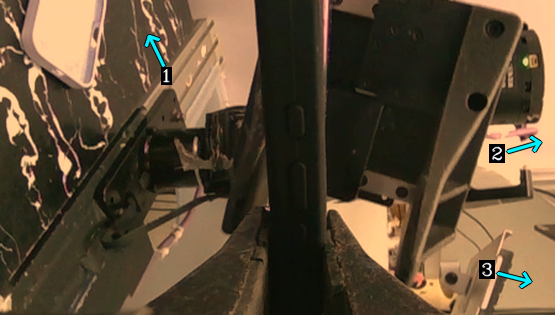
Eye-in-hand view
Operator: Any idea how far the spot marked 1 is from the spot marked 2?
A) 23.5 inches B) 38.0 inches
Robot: A
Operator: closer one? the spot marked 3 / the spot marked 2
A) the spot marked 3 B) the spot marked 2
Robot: B
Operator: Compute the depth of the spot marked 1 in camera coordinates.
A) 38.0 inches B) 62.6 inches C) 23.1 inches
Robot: C
